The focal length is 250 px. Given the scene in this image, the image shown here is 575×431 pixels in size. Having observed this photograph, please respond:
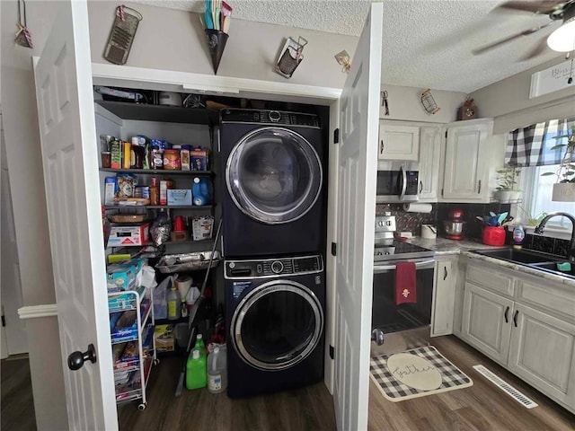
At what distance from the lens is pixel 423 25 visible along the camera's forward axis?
152 centimetres

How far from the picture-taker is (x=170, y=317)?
2076mm

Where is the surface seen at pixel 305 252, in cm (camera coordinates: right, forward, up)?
(13, 174, -26)

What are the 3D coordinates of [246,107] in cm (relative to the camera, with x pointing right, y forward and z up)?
(-30, 186, 81)

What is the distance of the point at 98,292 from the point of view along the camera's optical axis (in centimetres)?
71

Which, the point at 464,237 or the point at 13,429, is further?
the point at 464,237

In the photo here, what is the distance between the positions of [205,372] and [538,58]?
353 cm

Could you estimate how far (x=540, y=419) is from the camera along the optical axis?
1571 millimetres

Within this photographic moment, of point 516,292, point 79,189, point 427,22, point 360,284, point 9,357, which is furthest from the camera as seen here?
point 9,357

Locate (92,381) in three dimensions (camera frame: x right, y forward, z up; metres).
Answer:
(-0.64, 0.81, -0.54)

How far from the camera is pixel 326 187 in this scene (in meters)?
1.74

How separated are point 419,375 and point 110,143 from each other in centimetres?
298

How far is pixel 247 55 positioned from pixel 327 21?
0.50 metres

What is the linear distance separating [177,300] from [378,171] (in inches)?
86.5

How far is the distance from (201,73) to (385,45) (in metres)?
1.29

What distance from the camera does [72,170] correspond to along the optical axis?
2.56 ft

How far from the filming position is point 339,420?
4.21ft

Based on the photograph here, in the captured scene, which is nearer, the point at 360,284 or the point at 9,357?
the point at 360,284

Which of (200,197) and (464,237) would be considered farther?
(464,237)

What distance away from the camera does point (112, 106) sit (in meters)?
1.79

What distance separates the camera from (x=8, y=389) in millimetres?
1836

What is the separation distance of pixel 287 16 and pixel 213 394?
2.46 m

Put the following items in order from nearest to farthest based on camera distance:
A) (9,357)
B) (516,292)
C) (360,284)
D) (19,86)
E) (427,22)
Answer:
(360,284), (19,86), (427,22), (516,292), (9,357)
